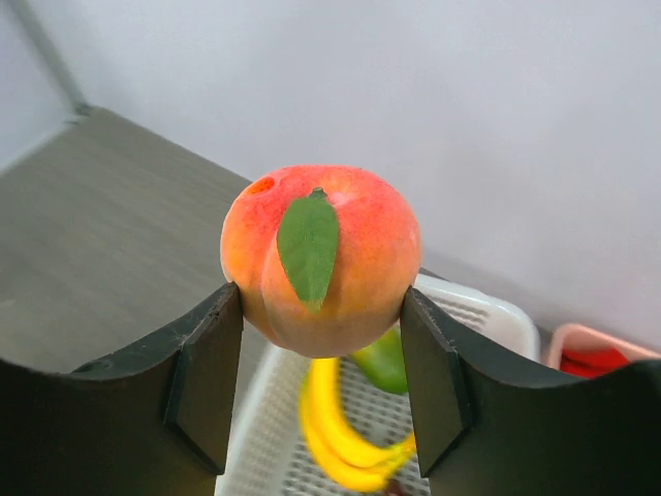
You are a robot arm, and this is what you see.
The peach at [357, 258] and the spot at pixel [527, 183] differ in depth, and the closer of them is the peach at [357, 258].
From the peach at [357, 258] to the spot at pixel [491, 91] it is 31 cm.
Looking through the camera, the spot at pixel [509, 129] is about 38 cm away.
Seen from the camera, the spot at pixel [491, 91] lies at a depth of 36 cm.
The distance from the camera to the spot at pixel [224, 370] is 11 cm.
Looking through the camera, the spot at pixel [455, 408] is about 8 cm away.
